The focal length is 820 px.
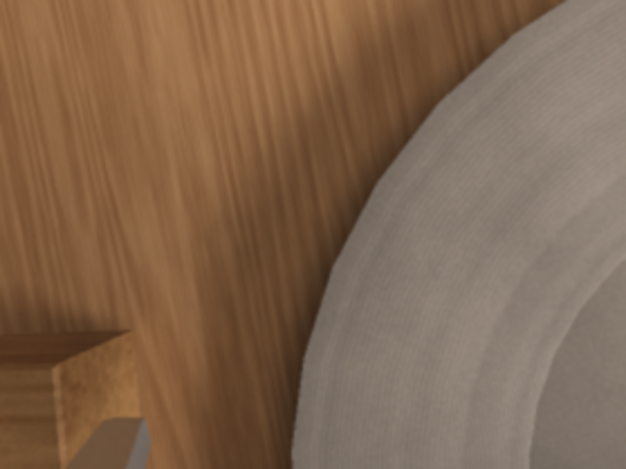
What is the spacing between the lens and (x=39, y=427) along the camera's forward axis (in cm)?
16.4

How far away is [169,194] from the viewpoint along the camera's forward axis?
7.31 inches

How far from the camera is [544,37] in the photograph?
14.4 centimetres

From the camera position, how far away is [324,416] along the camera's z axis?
0.164 meters

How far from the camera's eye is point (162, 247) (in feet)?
0.615

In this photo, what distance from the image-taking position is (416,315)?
0.525ft

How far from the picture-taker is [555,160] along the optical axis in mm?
151
